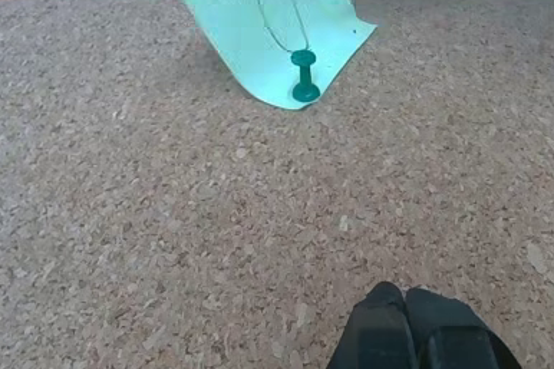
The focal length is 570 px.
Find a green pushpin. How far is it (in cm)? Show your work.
Location: (306, 91)
Endpoints: (304, 49), (306, 102)
Size in pixels = √((306 − 304)² + (102 − 49)²) = 53 px
Real size ≈ 1.4 cm
Distance = focal length × real size / size in pixels = 570 × 1.4 / 53 = 15.1 cm
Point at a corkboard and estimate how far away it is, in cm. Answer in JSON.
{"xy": [141, 249], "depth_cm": 12.3}
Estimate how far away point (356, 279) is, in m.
0.116
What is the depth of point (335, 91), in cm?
16.0
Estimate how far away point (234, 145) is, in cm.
14.5
